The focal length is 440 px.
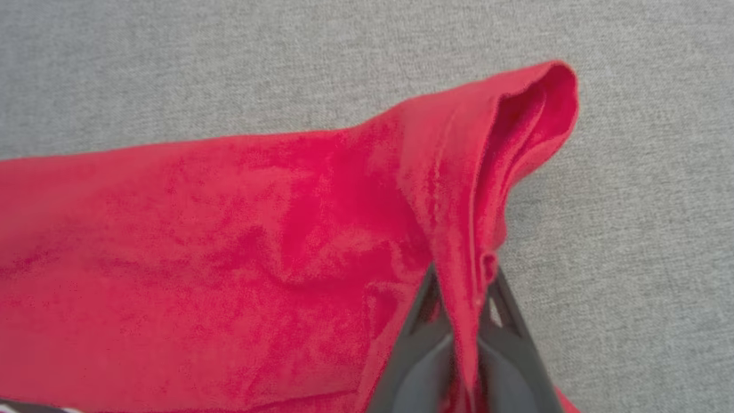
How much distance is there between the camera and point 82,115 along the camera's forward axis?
0.602 ft

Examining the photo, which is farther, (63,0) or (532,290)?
(63,0)

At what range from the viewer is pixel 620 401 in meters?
0.124

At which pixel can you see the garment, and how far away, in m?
(189,247), 0.154 m

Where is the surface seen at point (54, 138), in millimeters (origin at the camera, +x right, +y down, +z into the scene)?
(-114, -25, 181)

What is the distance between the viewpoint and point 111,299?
156 millimetres

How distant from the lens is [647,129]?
0.492 feet

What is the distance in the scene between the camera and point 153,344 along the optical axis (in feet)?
0.486

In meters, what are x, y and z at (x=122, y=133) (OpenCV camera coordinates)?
(-0.089, -0.027, 0.178)

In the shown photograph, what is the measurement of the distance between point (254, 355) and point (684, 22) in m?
0.209

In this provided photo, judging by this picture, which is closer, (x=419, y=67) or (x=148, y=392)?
(x=148, y=392)

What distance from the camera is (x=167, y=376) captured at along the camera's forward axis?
0.143 metres

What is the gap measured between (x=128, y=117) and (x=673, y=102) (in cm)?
20.7

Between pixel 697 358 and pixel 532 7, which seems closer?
pixel 697 358

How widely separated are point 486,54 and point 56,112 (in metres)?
0.165

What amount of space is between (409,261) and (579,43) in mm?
114

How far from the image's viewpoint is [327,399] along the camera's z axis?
0.136m

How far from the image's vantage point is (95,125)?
0.595 feet
